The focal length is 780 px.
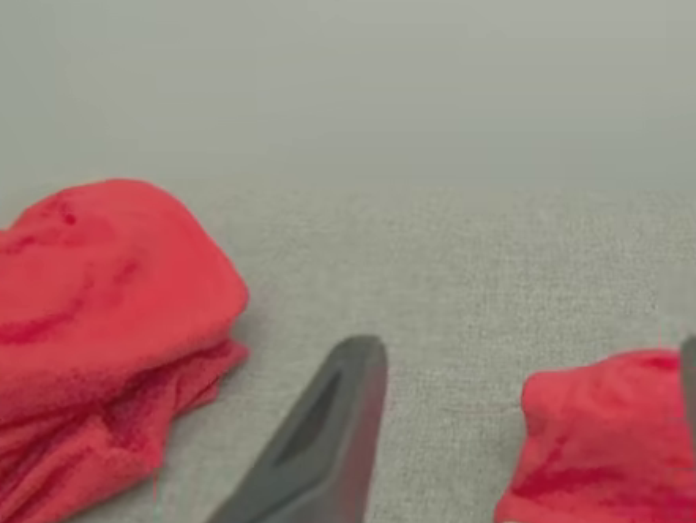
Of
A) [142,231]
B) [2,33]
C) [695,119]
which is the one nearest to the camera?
[142,231]

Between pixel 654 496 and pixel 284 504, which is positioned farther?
pixel 654 496

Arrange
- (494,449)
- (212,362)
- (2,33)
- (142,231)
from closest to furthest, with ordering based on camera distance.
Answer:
1. (494,449)
2. (212,362)
3. (142,231)
4. (2,33)

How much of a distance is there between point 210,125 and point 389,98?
0.174 meters

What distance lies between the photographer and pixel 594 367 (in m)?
0.208

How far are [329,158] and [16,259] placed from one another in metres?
0.499

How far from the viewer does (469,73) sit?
0.682 metres

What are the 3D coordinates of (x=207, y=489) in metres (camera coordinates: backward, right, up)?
(-0.241, -0.040, -0.067)

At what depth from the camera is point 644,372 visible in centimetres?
20.4

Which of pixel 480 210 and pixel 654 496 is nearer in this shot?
pixel 654 496

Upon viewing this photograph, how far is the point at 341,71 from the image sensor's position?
71.9cm

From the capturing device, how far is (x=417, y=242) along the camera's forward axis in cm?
36.1

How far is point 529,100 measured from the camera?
2.224 ft

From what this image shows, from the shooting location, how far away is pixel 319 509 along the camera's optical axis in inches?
3.16

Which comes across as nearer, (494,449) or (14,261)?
(494,449)

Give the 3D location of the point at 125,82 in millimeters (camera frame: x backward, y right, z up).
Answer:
(-788, -194, 161)

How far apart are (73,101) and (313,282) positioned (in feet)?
1.815

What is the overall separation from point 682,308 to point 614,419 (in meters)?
0.108

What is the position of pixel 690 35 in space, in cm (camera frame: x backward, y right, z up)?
(-60.7, 27.9, 19.0)

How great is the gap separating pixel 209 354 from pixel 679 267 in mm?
189

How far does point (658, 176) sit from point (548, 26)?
168 millimetres

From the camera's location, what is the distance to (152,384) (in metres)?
0.259

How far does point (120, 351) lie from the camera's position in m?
0.249
